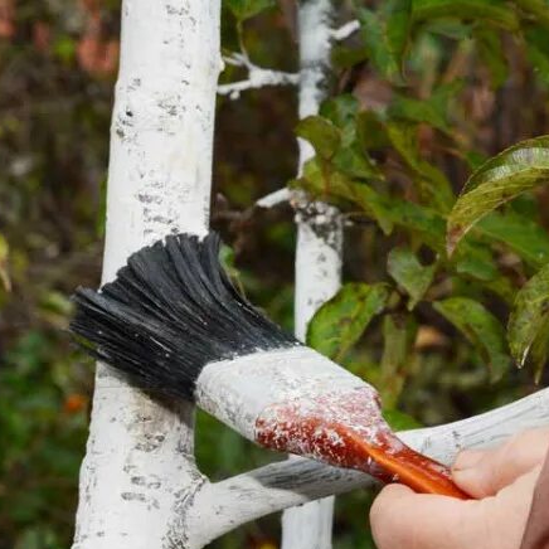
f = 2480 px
Input: How far is it from the leaf with spots near (x=535, y=173) over to the paintbrush near (x=241, y=364), in centimeters?
Output: 14.0 centimetres
Input: At what distance from the camera does the leaf with spots near (x=535, y=173) appear, in centimeters?
Output: 94.5 centimetres
Input: So how far away from us is the paintbrush in this picture, in centimeters?
Output: 99.3 centimetres
